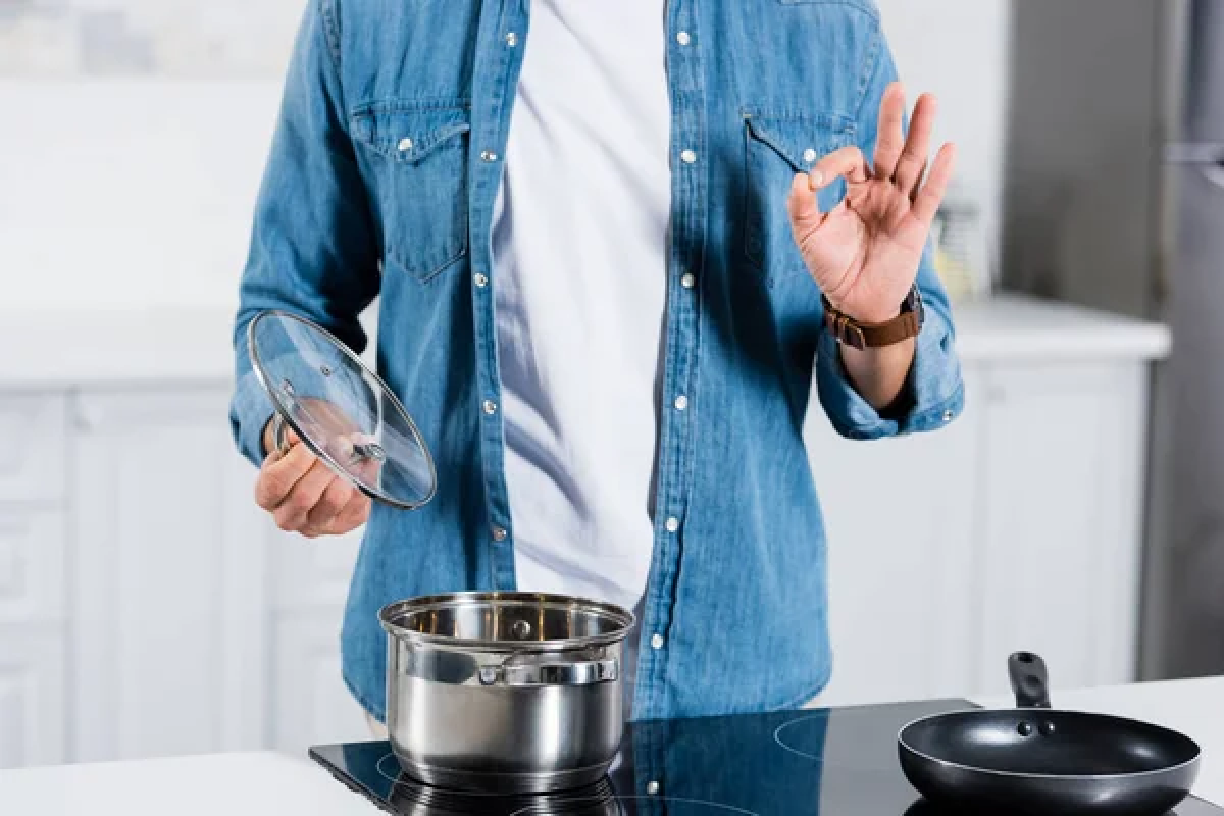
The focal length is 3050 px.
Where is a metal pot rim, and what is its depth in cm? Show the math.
Position in the image: (506, 598)
Edges: (378, 619), (635, 623)
Span in pixels = √((635 - 378)² + (623 - 619)²) = 257 px
Physical span ≈ 18.4 cm
Distance from the camera = focal length × physical span / span in pixels = 3050 × 18.4 / 257 = 218.4 cm
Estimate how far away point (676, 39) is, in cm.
251.8
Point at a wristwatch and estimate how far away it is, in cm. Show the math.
Position in the image: (876, 329)
Edges: (829, 329), (925, 319)
Span in pixels = √((925 - 829)² + (329 - 319)²) = 97 px
Physical span ≈ 7.6 cm
Distance from the camera = focal length × physical span / span in pixels = 3050 × 7.6 / 97 = 239.0 cm
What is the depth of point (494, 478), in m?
2.528
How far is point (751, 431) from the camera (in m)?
2.565
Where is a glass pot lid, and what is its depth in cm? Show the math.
Position in the image: (339, 411)
Edges: (253, 321), (427, 500)
Span in pixels = √((427 - 253)² + (500 - 321)²) = 250 px
Physical span ≈ 18.5 cm
Distance from the camera = focal length × physical span / span in pixels = 3050 × 18.5 / 250 = 225.7 cm
